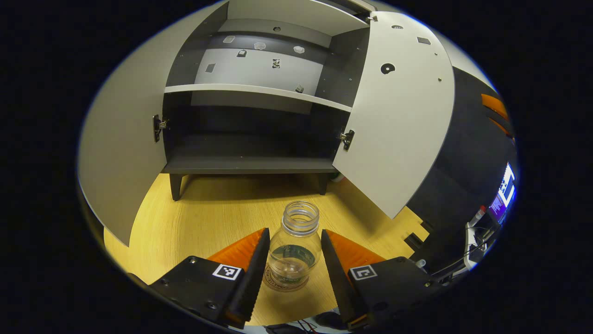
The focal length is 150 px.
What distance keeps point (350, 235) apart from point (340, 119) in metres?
0.368

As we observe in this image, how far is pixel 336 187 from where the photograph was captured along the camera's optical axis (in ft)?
1.794

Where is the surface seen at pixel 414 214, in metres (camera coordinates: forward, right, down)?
(0.482, 0.533, 0.229)

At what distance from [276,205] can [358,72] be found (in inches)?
19.50

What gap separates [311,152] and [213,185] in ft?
1.076

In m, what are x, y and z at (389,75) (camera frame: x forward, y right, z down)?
(0.216, 0.210, -0.240)

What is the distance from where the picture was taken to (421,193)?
789 mm

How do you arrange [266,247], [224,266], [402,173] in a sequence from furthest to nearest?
[402,173], [266,247], [224,266]

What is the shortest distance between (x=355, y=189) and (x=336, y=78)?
1.581 ft

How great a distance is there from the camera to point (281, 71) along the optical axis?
1.399 feet

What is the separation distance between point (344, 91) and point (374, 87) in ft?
0.405

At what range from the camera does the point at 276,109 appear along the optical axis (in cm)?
50.0

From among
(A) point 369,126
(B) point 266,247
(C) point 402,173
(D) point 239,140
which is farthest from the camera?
(D) point 239,140

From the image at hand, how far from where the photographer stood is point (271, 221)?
0.343 m

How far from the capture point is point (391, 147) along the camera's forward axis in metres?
0.253

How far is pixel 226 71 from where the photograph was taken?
0.361 metres

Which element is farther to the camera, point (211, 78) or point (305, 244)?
point (211, 78)

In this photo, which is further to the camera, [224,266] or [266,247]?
[266,247]

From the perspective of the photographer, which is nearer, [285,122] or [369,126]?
[369,126]

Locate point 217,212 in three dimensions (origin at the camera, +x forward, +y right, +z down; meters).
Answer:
(0.321, -0.200, 0.122)

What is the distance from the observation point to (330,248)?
0.349ft

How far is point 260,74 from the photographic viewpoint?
411 mm

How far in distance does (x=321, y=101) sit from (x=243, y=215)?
355mm
